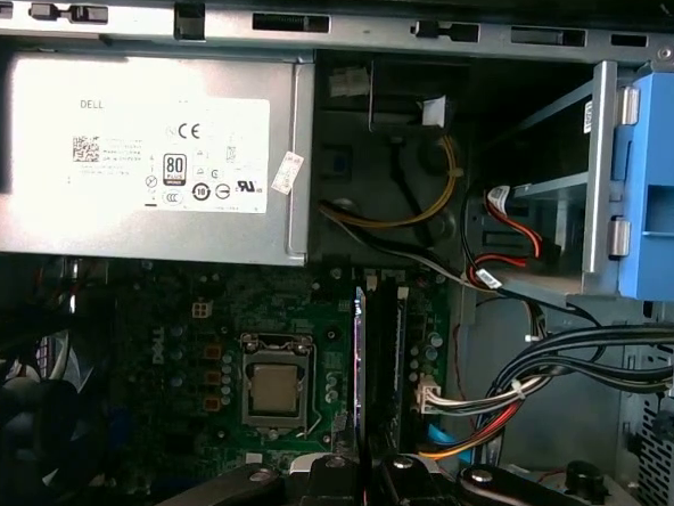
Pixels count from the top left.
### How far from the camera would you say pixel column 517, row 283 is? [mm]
229

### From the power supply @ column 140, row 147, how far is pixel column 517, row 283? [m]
0.185

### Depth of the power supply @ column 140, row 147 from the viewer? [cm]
16.9

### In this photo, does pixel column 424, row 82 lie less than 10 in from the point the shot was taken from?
yes

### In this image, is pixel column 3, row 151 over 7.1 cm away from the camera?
yes

